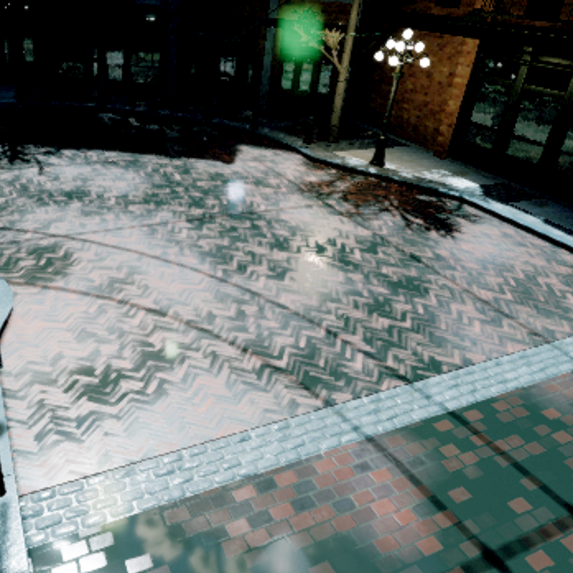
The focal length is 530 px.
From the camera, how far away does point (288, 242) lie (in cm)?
1131

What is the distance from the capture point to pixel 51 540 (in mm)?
4788

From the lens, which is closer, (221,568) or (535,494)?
(221,568)

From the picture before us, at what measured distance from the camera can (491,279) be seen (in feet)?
36.2

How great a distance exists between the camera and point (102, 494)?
17.5 ft

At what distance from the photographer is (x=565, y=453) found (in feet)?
23.3

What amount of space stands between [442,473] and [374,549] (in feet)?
4.71

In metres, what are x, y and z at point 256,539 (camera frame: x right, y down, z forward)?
(-0.33, 2.50, 5.26)

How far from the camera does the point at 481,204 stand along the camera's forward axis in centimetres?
1439

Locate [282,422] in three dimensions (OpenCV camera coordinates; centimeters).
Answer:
(-9, 170, 671)

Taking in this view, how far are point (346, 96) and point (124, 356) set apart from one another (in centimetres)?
1646

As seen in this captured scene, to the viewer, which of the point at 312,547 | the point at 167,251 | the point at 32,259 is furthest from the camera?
the point at 167,251

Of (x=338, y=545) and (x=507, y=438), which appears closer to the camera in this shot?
(x=338, y=545)

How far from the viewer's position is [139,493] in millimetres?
5430

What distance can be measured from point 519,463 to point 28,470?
5.69 m

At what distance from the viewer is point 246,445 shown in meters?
6.28

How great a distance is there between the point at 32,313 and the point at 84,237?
113 inches

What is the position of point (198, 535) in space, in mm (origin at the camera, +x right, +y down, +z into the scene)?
(-894, 2464, 5159)

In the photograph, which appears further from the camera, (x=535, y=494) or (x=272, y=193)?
(x=272, y=193)

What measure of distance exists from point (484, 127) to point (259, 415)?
43.7 ft

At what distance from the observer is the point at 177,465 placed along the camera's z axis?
5.84 metres

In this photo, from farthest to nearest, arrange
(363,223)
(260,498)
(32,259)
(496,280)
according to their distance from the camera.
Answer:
(363,223), (496,280), (32,259), (260,498)

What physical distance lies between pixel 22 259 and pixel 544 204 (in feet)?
42.5
